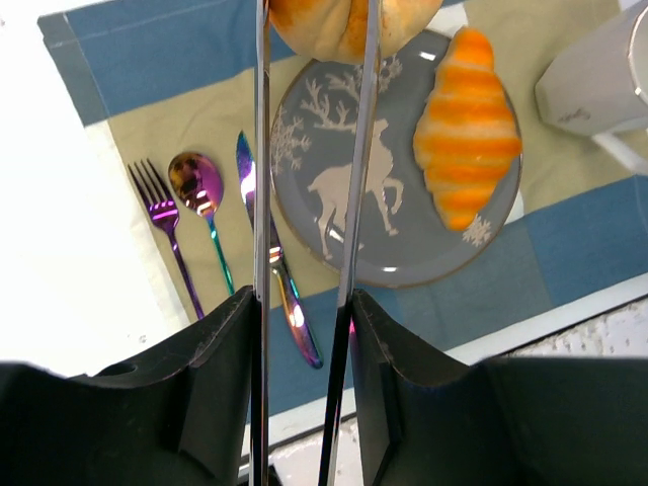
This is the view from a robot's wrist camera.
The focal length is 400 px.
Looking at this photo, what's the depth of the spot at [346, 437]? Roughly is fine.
37 cm
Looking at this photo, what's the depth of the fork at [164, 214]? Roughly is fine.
33 cm
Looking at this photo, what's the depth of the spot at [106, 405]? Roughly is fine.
5 cm
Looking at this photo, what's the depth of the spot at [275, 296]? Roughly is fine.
35 cm
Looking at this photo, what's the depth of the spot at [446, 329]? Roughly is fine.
36 cm
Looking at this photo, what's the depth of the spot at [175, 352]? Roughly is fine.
8 cm
